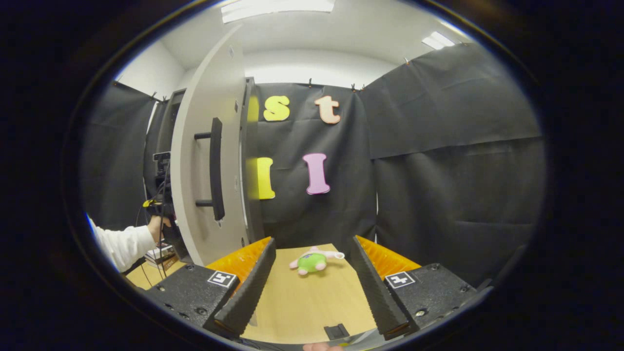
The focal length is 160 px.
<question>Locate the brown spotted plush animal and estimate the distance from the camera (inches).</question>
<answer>not in the image</answer>
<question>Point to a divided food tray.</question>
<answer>not in this picture</answer>
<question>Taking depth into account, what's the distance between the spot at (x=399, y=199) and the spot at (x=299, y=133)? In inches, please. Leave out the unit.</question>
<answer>30.5</answer>
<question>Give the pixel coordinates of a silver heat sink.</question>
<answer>no silver heat sink in view</answer>
